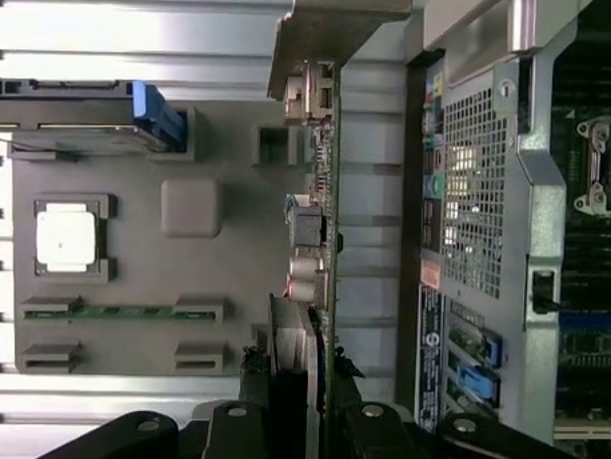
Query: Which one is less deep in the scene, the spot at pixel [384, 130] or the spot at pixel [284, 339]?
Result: the spot at pixel [284, 339]
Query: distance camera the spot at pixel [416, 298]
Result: 15.8 inches
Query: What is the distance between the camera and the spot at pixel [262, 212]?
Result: 15.6 inches
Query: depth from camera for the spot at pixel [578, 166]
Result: 15.8 inches
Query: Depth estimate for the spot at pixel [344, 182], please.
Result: 16.0 inches
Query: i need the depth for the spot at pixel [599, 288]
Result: 16.1 inches
